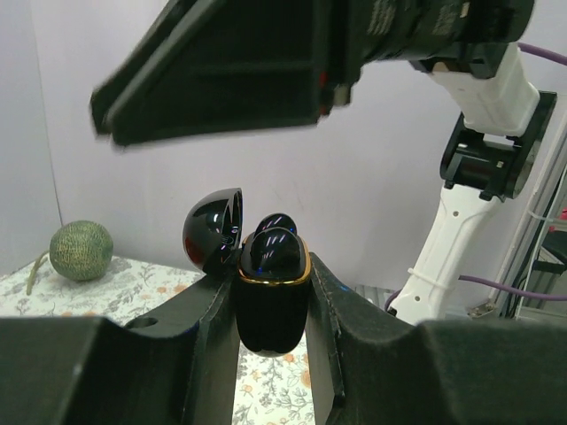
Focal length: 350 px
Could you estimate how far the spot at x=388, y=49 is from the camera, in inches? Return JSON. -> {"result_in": 7.1}
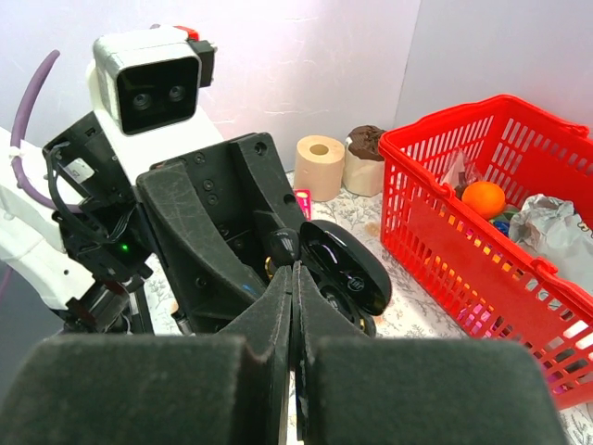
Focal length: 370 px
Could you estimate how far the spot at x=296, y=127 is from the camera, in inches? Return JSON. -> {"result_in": 34.4}
